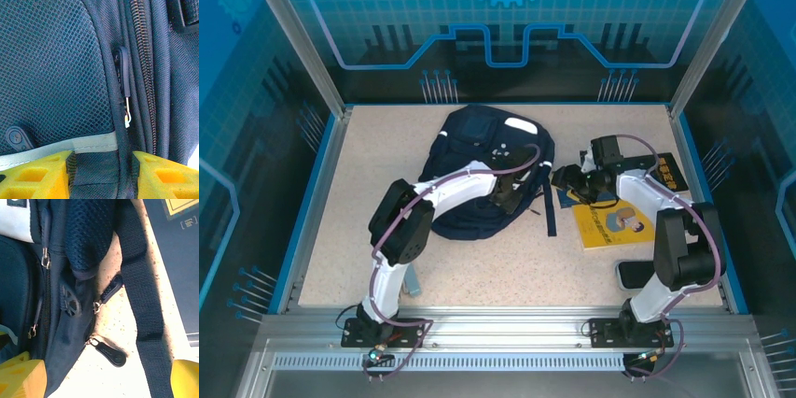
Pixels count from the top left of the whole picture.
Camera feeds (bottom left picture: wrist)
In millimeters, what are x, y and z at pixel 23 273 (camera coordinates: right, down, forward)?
(-69, -22, 194)

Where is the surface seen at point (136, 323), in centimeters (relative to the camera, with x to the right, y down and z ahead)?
(3.0, 2.0, 17.5)

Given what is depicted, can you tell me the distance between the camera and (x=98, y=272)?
7.56 inches

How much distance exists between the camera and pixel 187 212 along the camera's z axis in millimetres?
124

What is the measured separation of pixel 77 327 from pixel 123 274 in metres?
0.056

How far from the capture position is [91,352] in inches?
8.74

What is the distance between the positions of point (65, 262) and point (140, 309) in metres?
0.069

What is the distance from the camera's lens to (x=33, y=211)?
17.5 cm

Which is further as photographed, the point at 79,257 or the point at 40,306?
the point at 40,306

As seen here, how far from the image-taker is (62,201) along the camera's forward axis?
5.97 inches

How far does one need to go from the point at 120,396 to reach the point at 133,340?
0.210 ft

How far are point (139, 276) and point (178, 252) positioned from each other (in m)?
0.034

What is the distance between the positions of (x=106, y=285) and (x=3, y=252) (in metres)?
0.106

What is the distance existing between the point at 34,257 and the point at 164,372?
0.149 meters

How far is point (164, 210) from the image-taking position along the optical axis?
0.434ft

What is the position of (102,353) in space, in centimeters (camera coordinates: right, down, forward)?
(0.3, 5.3, 20.5)

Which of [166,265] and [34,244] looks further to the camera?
[34,244]

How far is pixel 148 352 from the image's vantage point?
6.71 inches

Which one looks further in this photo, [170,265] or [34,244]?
[34,244]

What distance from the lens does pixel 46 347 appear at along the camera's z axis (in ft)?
0.658

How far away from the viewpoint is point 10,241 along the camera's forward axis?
19.9 cm
